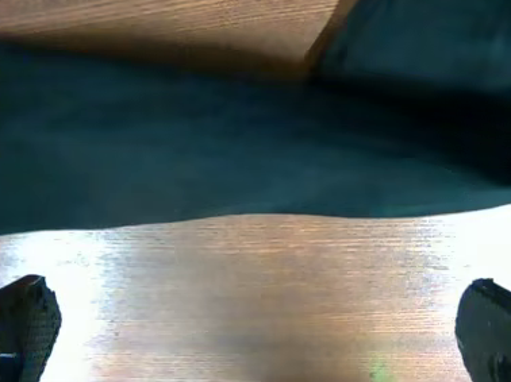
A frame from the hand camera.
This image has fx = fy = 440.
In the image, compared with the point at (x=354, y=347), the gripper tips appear higher.
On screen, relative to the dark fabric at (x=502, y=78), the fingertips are lower.
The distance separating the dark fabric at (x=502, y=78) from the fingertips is 0.15 m.
